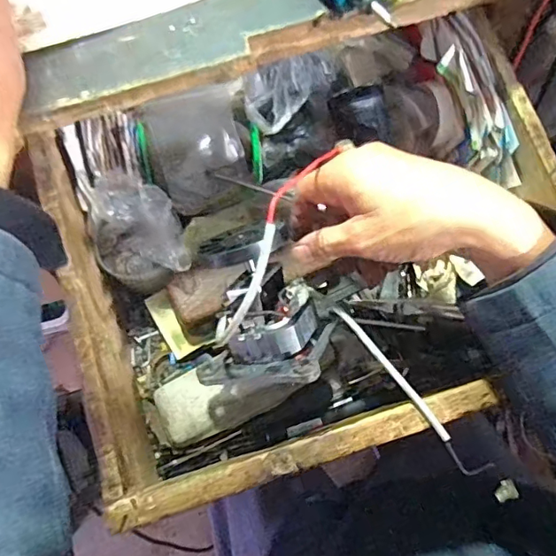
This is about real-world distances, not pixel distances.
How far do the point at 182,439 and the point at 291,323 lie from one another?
5.33 inches

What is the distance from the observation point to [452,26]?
44.1 centimetres

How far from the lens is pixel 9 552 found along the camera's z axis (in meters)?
0.213

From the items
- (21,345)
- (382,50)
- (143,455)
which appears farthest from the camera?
(382,50)

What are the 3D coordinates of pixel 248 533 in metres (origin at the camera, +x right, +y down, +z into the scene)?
(-0.029, 0.251, 0.516)

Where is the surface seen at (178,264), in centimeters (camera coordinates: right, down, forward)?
(-8.1, -1.1, 43.2)

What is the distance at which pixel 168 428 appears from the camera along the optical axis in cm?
42.3

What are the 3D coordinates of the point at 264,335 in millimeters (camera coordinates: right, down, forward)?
(-9, 40, 372)

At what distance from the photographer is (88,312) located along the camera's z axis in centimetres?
40.8

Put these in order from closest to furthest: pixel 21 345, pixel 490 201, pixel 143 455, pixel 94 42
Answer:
pixel 21 345, pixel 490 201, pixel 94 42, pixel 143 455

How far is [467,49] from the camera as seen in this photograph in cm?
43.6

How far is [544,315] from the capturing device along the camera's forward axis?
0.962ft

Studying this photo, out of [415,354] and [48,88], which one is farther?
[415,354]

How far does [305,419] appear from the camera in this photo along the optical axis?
44.0cm

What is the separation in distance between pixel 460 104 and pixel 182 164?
0.249 meters

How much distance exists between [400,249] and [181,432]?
0.230m

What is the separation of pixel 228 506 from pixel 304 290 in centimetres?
28.3

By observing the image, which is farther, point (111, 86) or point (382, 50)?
point (382, 50)

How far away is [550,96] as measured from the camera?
0.533 meters

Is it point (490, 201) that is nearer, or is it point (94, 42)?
point (490, 201)

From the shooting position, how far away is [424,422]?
35.5cm

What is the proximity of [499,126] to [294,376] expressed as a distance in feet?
0.855

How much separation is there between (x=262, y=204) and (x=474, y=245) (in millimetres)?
217
